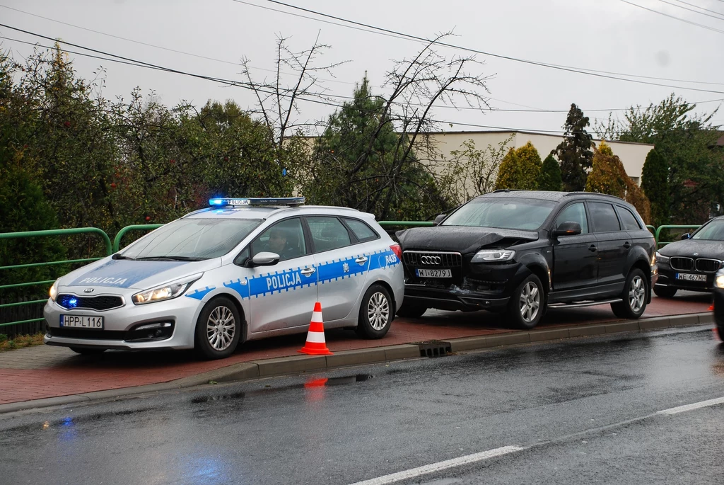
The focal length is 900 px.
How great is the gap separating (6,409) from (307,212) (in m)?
4.51

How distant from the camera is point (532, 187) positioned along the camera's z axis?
43375mm

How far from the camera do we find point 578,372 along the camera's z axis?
9633 mm

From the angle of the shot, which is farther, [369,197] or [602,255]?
[369,197]

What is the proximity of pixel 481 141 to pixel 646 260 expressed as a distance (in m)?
36.0

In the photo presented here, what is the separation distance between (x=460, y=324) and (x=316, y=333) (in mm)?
3725

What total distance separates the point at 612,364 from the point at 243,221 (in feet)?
14.9

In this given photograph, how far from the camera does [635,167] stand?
58031mm

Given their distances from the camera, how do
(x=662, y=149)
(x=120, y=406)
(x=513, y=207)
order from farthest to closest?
(x=662, y=149), (x=513, y=207), (x=120, y=406)

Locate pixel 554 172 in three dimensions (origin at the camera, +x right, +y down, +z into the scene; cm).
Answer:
(1034, -376, 4809)

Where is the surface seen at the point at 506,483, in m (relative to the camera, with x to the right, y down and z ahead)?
(0.87, 1.44, 5.36)

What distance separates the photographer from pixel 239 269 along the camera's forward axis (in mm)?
9625

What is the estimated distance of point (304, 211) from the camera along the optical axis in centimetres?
1080

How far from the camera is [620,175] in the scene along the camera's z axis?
46.5 metres

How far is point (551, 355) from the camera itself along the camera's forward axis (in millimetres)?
10984

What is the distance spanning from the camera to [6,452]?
6.00 m

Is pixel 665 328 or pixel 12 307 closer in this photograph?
pixel 12 307

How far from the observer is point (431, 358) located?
1058 cm

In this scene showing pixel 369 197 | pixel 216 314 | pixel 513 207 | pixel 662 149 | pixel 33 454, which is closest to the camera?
pixel 33 454

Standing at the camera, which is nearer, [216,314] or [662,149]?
[216,314]

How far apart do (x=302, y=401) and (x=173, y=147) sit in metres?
9.48

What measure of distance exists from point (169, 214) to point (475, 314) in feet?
17.7

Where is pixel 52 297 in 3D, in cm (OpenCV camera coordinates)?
(-323, 57, 936)
